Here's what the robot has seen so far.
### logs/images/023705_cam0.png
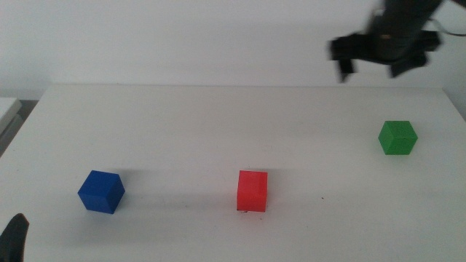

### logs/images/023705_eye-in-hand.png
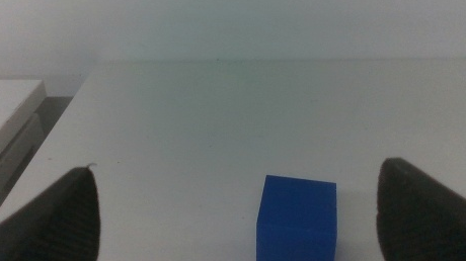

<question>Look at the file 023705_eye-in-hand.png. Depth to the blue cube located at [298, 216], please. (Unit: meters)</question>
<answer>The blue cube located at [298, 216] has a depth from the camera of 0.295 metres.</answer>
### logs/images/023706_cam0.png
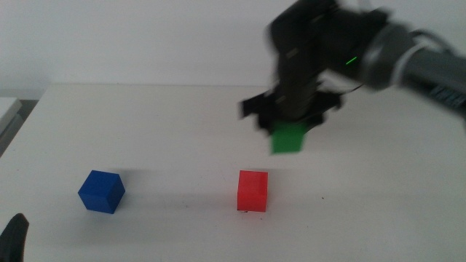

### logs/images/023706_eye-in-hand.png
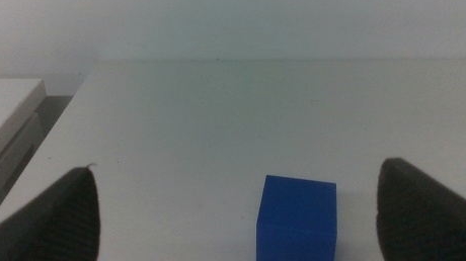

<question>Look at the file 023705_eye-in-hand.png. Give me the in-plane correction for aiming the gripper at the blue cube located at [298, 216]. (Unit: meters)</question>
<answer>In the plane perpendicular to the gripper's axis, the tool must move to align with the blue cube located at [298, 216] by 0.045 metres to the right and 0.116 metres down.</answer>
